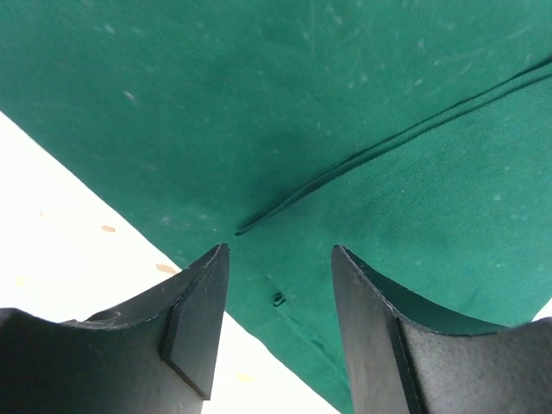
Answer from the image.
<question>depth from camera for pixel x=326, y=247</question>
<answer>~0.196 m.</answer>
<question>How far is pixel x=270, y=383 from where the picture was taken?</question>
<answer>~0.277 m.</answer>
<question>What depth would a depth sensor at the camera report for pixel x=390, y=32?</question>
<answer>~0.125 m.</answer>
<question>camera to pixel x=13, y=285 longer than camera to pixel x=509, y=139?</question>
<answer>Yes.</answer>
